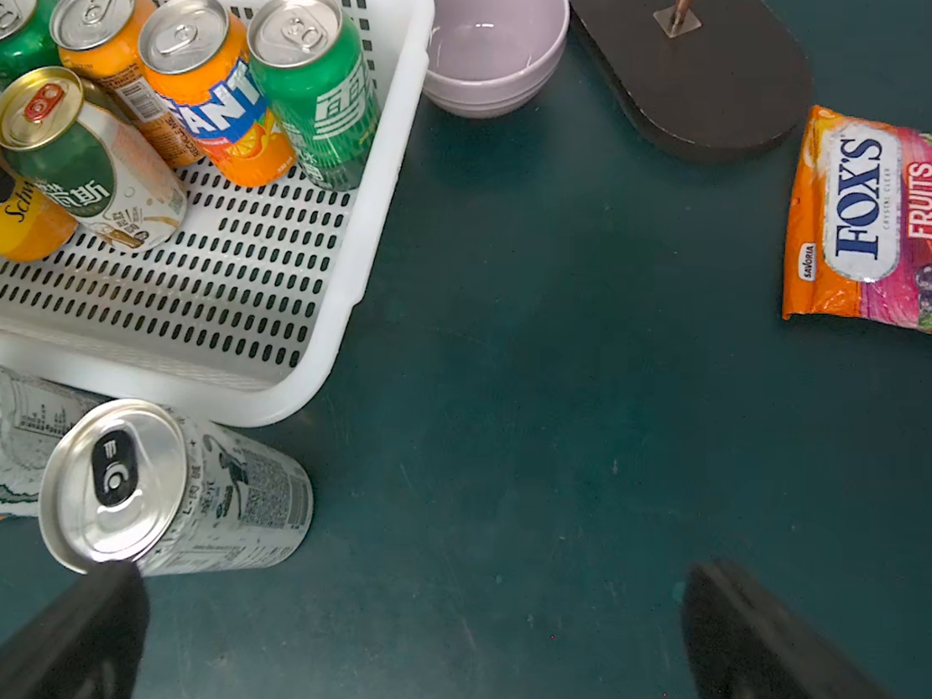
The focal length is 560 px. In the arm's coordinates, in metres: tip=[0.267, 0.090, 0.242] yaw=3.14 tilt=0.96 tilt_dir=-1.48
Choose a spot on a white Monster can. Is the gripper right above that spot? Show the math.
White Monster can: at (164, 492)
Where the gripper would land: (458, 600)
Gap right in the image ≈ -0.094 m
Gap up in the image ≈ 0.030 m
Image right, in the arm's axes = (cos(yaw), sin(yaw)) = (cos(3.14), sin(3.14)) = (-1.000, 0.002)
Image up, in the arm's axes = (-sin(yaw), cos(yaw)) = (-0.002, -1.000)
Move = gap right × image right + gap up × image up = -0.094 × (-1.000, 0.002) + 0.030 × (-0.002, -1.000) = (0.094, -0.030) m
Goal = tip + move = (0.267, 0.090) + (0.094, -0.030) = (0.361, 0.060) m
Length of the move = √(0.094² + (-0.030)²) = 0.099 m
Lined up (within 0.02 m)? 0.099 ≥ 0.02, so no
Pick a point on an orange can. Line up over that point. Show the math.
Orange can: at (193, 39)
Where the gripper would land: (458, 600)
Gap right in the image ≈ -0.136 m
Gap up in the image ≈ 0.264 m
Image right, in the arm's axes = (cos(yaw), sin(yaw)) = (cos(3.14), sin(3.14)) = (-1.000, 0.002)
Image up, in the arm's axes = (-sin(yaw), cos(yaw)) = (-0.002, -1.000)
Move = gap right × image right + gap up × image up = -0.136 × (-1.000, 0.002) + 0.264 × (-0.002, -1.000) = (0.135, -0.264) m
Goal = tip + move = (0.267, 0.090) + (0.135, -0.264) = (0.402, -0.174) m
Length of the move = √(0.135² + (-0.264)²) = 0.297 m
Already lined up (within 0.02 m)? 0.297 ≥ 0.02, so no
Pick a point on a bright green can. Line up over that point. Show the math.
Bright green can: at (304, 42)
Where the gripper would land: (458, 600)
Gap right in the image ≈ -0.069 m
Gap up in the image ≈ 0.253 m
Image right, in the arm's axes = (cos(yaw), sin(yaw)) = (cos(3.14), sin(3.14)) = (-1.000, 0.002)
Image up, in the arm's axes = (-sin(yaw), cos(yaw)) = (-0.002, -1.000)
Move = gap right × image right + gap up × image up = -0.069 × (-1.000, 0.002) + 0.253 × (-0.002, -1.000) = (0.068, -0.253) m
Goal = tip + move = (0.267, 0.090) + (0.068, -0.253) = (0.335, -0.163) m
Length of the move = √(0.068² + (-0.253)²) = 0.262 m
Already lined up (within 0.02 m)? 0.262 ≥ 0.02, so no
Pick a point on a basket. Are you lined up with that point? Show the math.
Basket: at (204, 325)
Where the gripper would land: (458, 600)
Gap right in the image ≈ -0.164 m
Gap up in the image ≈ 0.151 m
Image right, in the arm's axes = (cos(yaw), sin(yaw)) = (cos(3.14), sin(3.14)) = (-1.000, 0.002)
Image up, in the arm's axes = (-sin(yaw), cos(yaw)) = (-0.002, -1.000)
Move = gap right × image right + gap up × image up = -0.164 × (-1.000, 0.002) + 0.151 × (-0.002, -1.000) = (0.164, -0.151) m
Goal = tip + move = (0.267, 0.090) + (0.164, -0.151) = (0.431, -0.061) m
Length of the move = √(0.164² + (-0.151)²) = 0.223 m
Lined up (within 0.02 m)? 0.223 ≥ 0.02, so no
